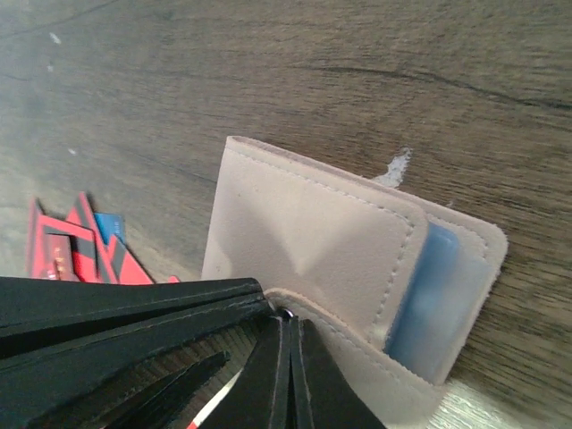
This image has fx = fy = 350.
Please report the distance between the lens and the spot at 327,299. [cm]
About 9.1 cm.

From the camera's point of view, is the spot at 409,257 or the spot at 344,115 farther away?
The spot at 344,115.

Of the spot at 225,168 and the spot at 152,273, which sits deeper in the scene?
The spot at 152,273.

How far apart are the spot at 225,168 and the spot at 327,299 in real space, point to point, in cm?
About 5.3 cm.

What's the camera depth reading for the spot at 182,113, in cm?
About 14.5 cm.

